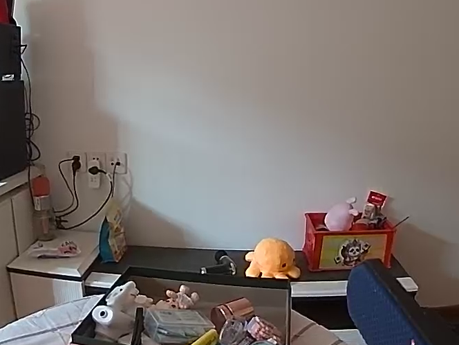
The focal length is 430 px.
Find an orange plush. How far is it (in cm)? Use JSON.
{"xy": [272, 256], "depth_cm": 140.8}
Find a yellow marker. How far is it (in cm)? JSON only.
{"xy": [200, 341], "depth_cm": 54.1}
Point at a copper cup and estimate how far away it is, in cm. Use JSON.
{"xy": [230, 312], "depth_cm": 59.4}
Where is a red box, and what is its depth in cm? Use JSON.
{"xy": [348, 246], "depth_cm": 143.5}
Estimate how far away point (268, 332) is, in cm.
53.9
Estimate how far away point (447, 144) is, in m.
1.54
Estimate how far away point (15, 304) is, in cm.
148.0
